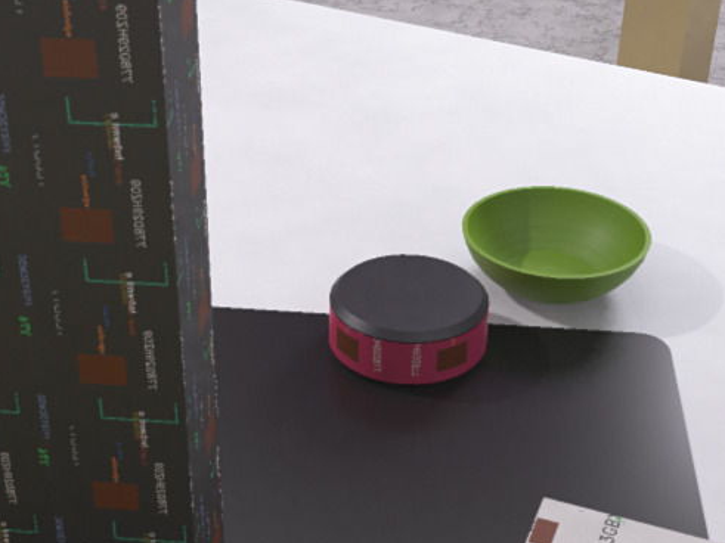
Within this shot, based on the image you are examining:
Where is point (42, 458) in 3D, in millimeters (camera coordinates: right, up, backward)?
(-115, -67, -465)

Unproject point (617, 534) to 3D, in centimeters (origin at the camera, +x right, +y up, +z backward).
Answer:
(10.7, -11.1, -55.2)

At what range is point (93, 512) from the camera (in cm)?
47.7

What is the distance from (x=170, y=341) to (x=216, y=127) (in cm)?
53.2

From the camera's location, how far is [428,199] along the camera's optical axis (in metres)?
0.859

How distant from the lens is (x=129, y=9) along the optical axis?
0.374 metres

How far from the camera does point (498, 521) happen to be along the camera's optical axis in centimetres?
59.5

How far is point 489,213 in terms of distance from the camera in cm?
79.0

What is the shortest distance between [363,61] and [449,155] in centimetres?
18.0

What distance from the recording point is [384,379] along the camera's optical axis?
676 mm

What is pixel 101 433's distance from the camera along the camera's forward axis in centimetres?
45.7

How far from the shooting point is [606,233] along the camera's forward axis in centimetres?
78.8

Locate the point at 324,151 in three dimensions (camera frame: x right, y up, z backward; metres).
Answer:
(-0.027, 0.084, -0.918)

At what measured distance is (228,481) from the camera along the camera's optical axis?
614 mm
